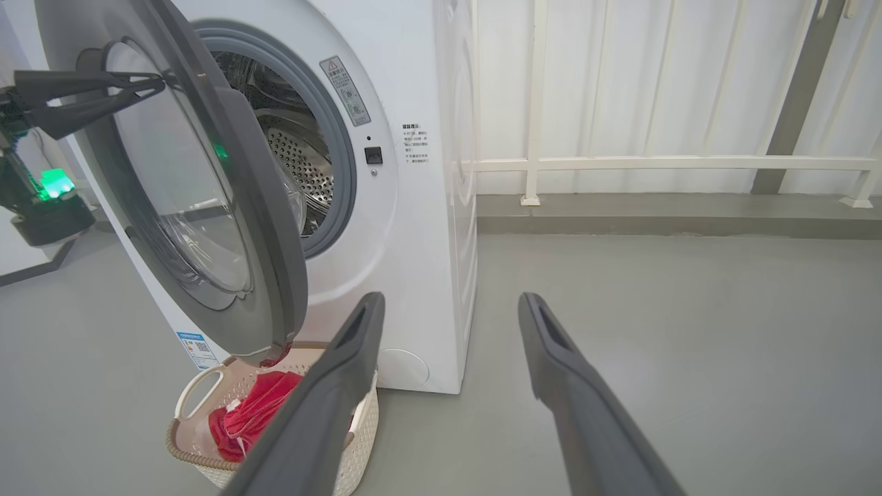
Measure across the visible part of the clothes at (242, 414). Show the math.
Actual span ≈ 16.1 cm
Endpoints: (218, 448), (274, 371)
Span in the image = √((274 − 218)² + (448 − 371)²) = 95 px
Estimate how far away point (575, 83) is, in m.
1.235
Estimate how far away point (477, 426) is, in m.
0.635
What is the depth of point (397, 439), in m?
0.625
